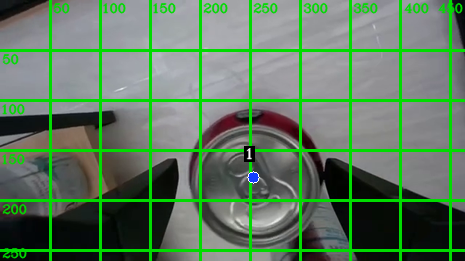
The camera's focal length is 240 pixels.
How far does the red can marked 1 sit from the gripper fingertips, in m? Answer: 0.028
